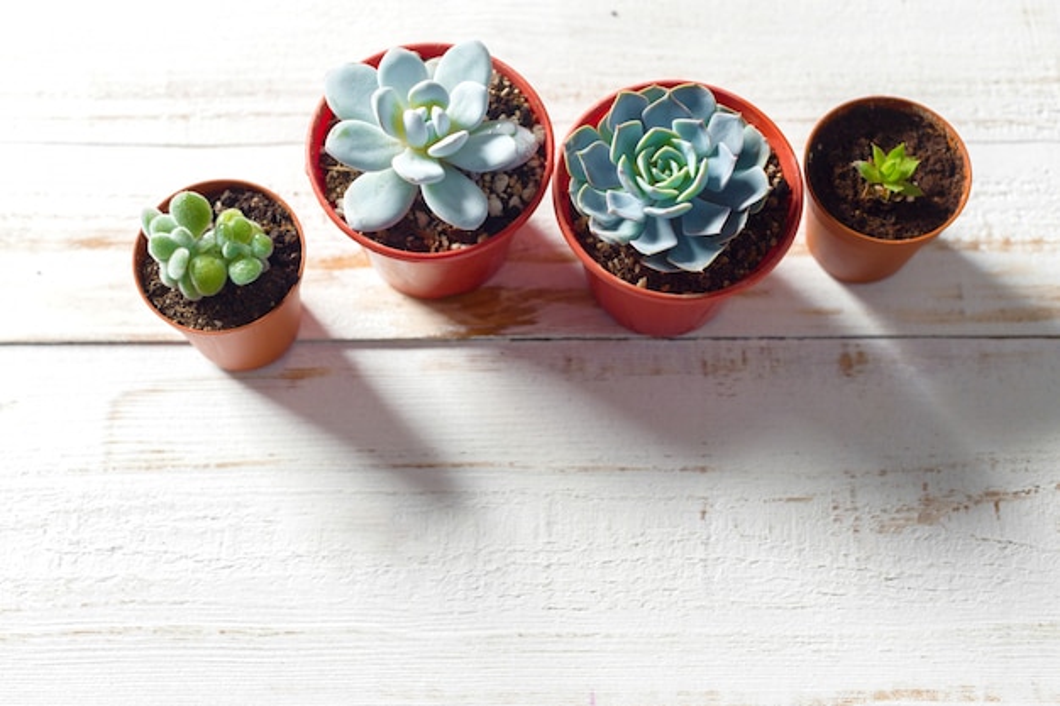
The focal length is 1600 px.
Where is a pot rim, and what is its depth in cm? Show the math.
Position in the image: (449, 254)
Opposite edges: (310, 182), (554, 143)
Span in pixels = sqrt((554 - 310)**2 + (182 - 143)**2) = 247 px
Physical span ~ 9.3 cm
Distance = focal length * physical span / span in pixels = 1600 * 9.3 / 247 = 60.2 cm
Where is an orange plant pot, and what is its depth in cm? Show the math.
Position in the image: (432, 264)
Opposite edges: (432, 298), (436, 44)
Span in pixels = sqrt((436 - 432)**2 + (298 - 44)**2) = 254 px
Physical span ~ 9.7 cm
Distance = focal length * physical span / span in pixels = 1600 * 9.7 / 254 = 61.1 cm
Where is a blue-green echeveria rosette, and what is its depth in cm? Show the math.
Position in the image: (420, 136)
Opposite edges: (325, 139), (534, 134)
Span in pixels = sqrt((534 - 325)**2 + (139 - 134)**2) = 209 px
Physical span ~ 7.4 cm
Distance = focal length * physical span / span in pixels = 1600 * 7.4 / 209 = 56.7 cm
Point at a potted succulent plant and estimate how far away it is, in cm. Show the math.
Position in the image: (429, 163)
Opposite edges: (405, 48), (459, 292)
Span in pixels = sqrt((459 - 405)**2 + (292 - 48)**2) = 250 px
Physical span ~ 8.9 cm
Distance = focal length * physical span / span in pixels = 1600 * 8.9 / 250 = 57.0 cm
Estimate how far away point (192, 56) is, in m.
0.669
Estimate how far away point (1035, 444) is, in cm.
63.2
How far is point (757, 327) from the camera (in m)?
0.645
